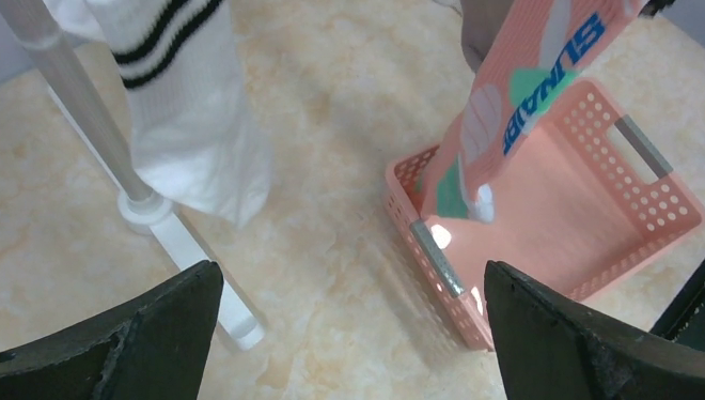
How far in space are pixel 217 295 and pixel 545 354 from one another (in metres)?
0.097

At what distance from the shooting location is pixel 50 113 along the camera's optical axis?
52.7 cm

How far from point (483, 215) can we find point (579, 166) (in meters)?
0.325

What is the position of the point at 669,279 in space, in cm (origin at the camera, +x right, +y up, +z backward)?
(37.6, -9.5, -54.1)

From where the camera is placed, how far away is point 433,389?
45.8cm

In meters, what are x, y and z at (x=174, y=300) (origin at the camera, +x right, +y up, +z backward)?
(-0.043, -0.024, -0.111)

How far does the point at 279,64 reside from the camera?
0.596 meters

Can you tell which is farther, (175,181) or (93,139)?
(93,139)

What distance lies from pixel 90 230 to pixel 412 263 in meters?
0.346

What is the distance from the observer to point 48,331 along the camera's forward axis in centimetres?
43.5

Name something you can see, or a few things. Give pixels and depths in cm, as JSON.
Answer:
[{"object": "pink basket", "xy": [440, 257], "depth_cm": 42.7}]

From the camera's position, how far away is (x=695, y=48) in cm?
70.5

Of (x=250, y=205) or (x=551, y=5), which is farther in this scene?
(x=250, y=205)

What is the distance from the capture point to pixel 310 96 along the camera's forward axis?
1.911 ft

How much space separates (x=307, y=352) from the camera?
45.8 centimetres

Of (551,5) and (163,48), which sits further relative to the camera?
(551,5)

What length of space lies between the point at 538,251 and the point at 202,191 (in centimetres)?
39.5

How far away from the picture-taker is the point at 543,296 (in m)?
0.108
